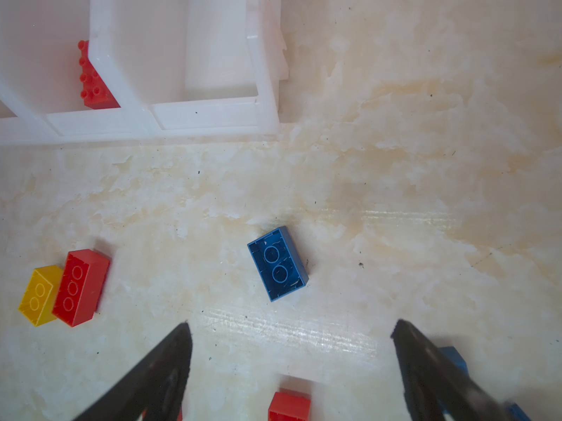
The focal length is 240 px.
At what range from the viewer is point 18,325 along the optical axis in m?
0.31

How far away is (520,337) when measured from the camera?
16.5 centimetres

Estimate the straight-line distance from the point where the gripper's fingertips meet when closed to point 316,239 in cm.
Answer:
11.7

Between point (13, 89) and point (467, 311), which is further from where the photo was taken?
point (13, 89)

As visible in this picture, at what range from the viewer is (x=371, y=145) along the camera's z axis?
7.61 inches

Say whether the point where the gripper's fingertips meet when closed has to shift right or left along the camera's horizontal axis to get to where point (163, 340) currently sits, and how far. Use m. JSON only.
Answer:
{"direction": "left", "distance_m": 0.043}

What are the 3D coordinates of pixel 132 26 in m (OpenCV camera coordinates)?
(-0.111, -0.129, 0.177)

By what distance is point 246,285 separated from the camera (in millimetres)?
225

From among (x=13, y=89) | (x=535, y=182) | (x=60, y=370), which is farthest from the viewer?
(x=60, y=370)

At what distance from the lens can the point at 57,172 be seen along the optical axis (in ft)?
0.95

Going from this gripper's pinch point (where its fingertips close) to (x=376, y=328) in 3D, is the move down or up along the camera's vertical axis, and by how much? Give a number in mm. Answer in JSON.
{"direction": "down", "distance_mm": 43}

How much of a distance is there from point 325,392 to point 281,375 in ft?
0.13

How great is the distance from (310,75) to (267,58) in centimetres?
6.8

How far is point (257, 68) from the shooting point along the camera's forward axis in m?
0.15

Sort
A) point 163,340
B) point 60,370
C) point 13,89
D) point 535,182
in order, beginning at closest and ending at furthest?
point 163,340 → point 535,182 → point 13,89 → point 60,370

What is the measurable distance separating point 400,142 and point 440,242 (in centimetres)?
8.1

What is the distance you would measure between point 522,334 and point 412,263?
84mm

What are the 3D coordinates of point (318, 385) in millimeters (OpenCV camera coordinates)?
(33, 140, 206)

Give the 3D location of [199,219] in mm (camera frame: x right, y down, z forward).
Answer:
(-80, 8, 238)

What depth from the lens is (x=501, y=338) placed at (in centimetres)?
16.9

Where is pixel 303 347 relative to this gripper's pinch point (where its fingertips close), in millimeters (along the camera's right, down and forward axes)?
(17, 65, 114)

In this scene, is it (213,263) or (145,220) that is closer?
(213,263)

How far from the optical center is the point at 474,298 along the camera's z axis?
0.17 meters

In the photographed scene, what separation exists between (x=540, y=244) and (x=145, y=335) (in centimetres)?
35.2

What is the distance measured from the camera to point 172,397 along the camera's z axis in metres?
0.09

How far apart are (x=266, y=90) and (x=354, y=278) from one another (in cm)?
15.4
